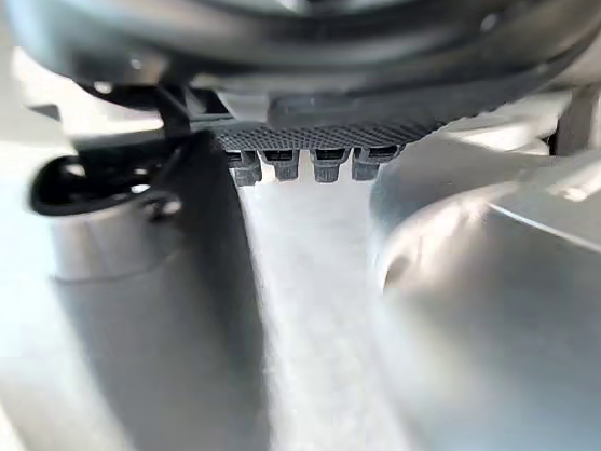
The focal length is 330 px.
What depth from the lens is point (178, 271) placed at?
1.97 inches

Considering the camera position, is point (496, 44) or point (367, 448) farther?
point (367, 448)

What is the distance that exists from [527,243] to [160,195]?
0.285 ft

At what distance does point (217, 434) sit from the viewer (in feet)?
0.194

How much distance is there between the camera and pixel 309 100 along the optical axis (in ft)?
0.186

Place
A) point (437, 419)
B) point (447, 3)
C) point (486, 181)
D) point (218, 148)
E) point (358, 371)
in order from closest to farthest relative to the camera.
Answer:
point (447, 3)
point (218, 148)
point (437, 419)
point (486, 181)
point (358, 371)

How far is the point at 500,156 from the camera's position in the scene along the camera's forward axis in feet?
0.486

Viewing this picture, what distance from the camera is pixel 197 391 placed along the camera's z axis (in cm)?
5.6

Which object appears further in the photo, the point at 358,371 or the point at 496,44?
the point at 358,371

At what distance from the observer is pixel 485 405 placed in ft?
0.265

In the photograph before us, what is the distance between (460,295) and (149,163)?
8.3 cm

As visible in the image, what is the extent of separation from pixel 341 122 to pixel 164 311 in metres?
0.047

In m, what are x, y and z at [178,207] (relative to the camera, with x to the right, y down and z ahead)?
(-0.018, -0.003, 0.050)

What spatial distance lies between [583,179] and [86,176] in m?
0.117

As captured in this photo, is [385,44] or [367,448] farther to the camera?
[367,448]

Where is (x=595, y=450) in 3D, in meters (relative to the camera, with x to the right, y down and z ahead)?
(0.063, 0.048, 0.065)

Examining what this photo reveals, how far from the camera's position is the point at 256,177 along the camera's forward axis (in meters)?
0.126

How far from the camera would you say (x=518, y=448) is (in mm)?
75

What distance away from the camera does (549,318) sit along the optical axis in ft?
0.255

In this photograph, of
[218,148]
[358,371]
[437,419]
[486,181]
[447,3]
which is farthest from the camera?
[358,371]

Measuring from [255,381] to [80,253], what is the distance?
41 mm

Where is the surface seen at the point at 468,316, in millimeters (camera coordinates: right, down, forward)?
(45, 25, 87)

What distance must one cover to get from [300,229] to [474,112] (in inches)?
23.52
